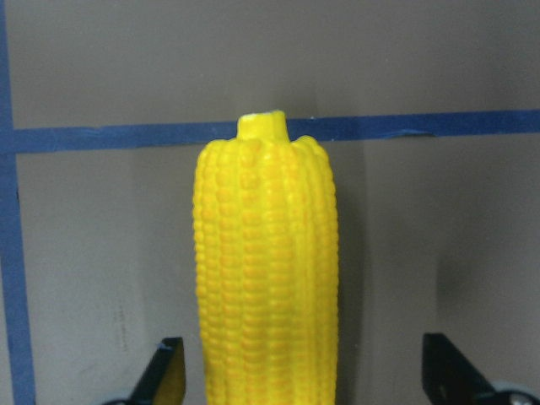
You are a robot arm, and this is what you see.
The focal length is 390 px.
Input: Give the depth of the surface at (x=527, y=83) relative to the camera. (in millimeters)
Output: 163 mm
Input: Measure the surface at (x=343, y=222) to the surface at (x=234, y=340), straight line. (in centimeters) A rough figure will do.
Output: 7 cm
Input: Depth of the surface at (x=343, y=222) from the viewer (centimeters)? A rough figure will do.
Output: 17 cm
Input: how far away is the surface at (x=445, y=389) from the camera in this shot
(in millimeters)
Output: 126 mm
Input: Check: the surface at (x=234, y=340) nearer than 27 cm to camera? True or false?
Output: true
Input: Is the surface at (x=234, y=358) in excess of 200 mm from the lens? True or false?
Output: false
